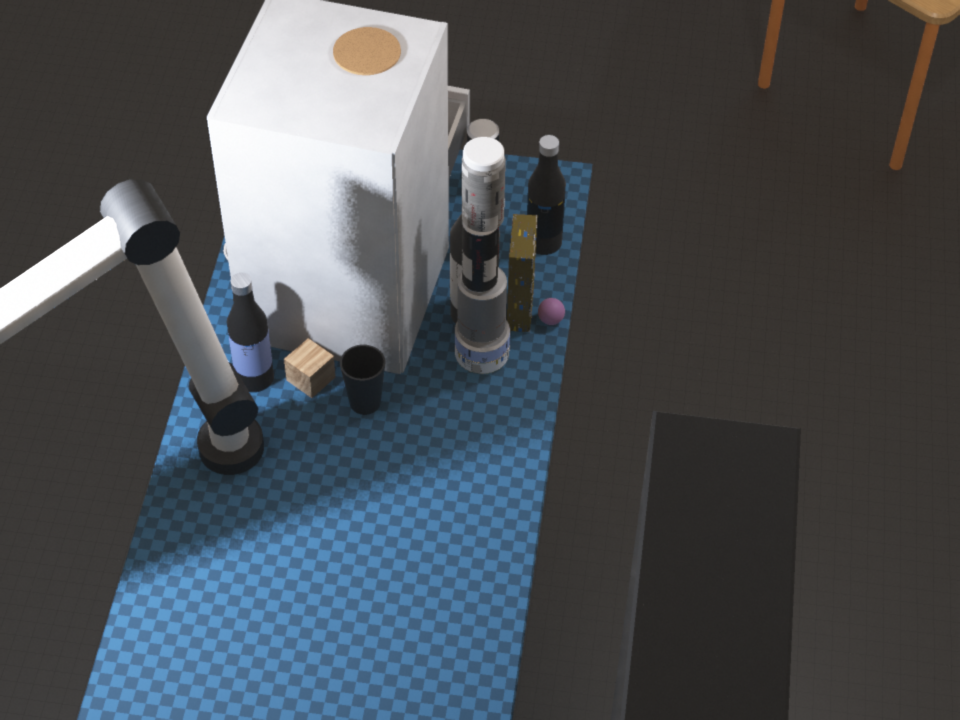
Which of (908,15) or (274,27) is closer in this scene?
(274,27)

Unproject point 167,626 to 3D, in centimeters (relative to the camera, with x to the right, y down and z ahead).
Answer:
(-43.9, 37.5, 262.1)

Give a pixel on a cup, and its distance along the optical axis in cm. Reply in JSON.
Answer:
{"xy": [363, 377], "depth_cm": 285.7}

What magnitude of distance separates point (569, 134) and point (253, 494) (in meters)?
1.763

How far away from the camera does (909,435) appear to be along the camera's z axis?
147.97 inches

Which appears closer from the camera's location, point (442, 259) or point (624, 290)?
point (442, 259)

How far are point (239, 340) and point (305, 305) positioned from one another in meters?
0.119

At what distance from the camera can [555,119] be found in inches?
169.59

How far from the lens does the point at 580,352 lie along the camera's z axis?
3.883 m

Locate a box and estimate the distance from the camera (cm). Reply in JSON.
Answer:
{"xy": [521, 272], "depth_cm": 284.4}

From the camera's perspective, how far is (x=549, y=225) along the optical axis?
9.848ft

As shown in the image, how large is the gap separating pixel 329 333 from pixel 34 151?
1.627m

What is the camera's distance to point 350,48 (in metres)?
2.644

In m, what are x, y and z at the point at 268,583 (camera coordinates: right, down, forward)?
(-0.303, 0.320, 2.666)

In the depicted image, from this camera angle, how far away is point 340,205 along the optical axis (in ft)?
8.625

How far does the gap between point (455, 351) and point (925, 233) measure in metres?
1.587

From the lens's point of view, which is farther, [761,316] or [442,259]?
[761,316]

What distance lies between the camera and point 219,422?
267.7cm

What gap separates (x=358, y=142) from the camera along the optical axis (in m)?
2.534
